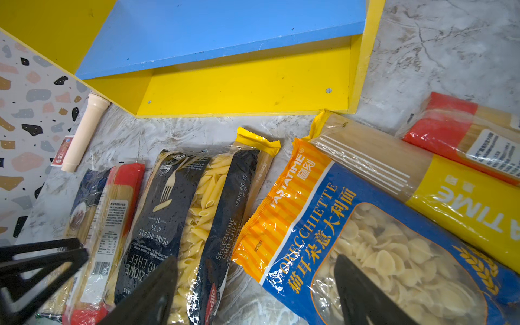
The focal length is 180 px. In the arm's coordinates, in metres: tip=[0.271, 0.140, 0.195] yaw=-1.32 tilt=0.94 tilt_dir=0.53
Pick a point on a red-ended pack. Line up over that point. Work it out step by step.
Red-ended pack: pixel (464, 132)
Where the gripper would land: (295, 255)
Gap right in the image ≈ 0.195 m
Gap up in the image ≈ 0.116 m
Image right, in the arm's axes = (cos(yaw), sin(yaw)) = (cos(-1.32), sin(-1.32)) = (0.248, -0.969)
Image up, in the arm's axes = (-sin(yaw), cos(yaw)) = (0.969, 0.248)
Move = gap right · image right + gap up · image up = 0.195 · (0.248, -0.969) + 0.116 · (0.969, 0.248) = (0.161, -0.160) m
Target = tip + move = (0.271, 0.140) + (0.161, -0.160) = (0.432, -0.020) m
Distance to move = √(0.161² + (-0.160)²) = 0.227 m
Lined up before moving (within 0.02 m)? 0.227 ≥ 0.02, so no
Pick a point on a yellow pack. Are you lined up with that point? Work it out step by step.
Yellow pack: pixel (422, 180)
Where the gripper would land: (295, 255)
Gap right in the image ≈ 0.142 m
Gap up in the image ≈ 0.070 m
Image right, in the arm's axes = (cos(yaw), sin(yaw)) = (cos(-1.32), sin(-1.32)) = (0.248, -0.969)
Image up, in the arm's axes = (-sin(yaw), cos(yaw)) = (0.969, 0.248)
Move = gap right · image right + gap up · image up = 0.142 · (0.248, -0.969) + 0.070 · (0.969, 0.248) = (0.103, -0.120) m
Target = tip + move = (0.271, 0.140) + (0.103, -0.120) = (0.374, 0.020) m
Distance to move = √(0.103² + (-0.120)²) = 0.158 m
Lined up (within 0.02 m)? 0.158 ≥ 0.02, so no
